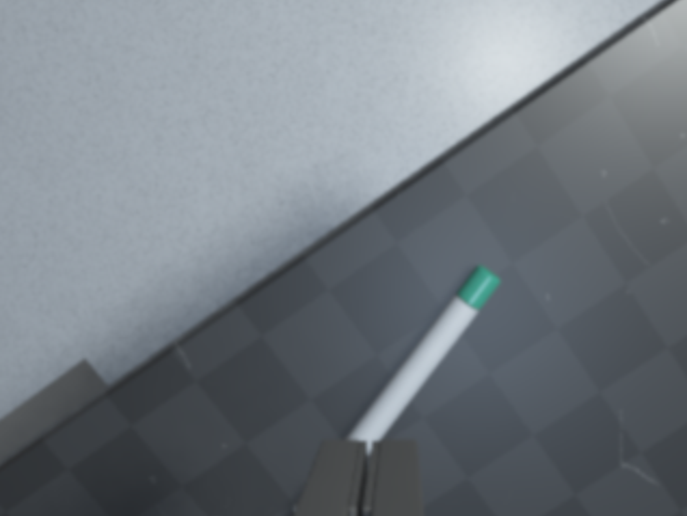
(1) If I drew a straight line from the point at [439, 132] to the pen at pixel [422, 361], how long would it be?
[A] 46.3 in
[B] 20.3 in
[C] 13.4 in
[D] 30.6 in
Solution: [D]
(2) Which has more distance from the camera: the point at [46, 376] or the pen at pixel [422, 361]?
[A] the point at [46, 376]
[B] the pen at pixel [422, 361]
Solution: [A]
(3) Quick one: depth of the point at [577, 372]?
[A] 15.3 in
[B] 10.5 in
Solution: [B]
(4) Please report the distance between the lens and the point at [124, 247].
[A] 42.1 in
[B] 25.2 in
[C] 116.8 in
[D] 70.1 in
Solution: [A]
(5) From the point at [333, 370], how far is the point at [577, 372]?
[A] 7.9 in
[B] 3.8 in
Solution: [B]
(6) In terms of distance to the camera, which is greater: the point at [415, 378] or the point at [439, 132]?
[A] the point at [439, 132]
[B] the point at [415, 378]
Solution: [A]
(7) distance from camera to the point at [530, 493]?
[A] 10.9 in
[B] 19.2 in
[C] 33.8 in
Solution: [A]
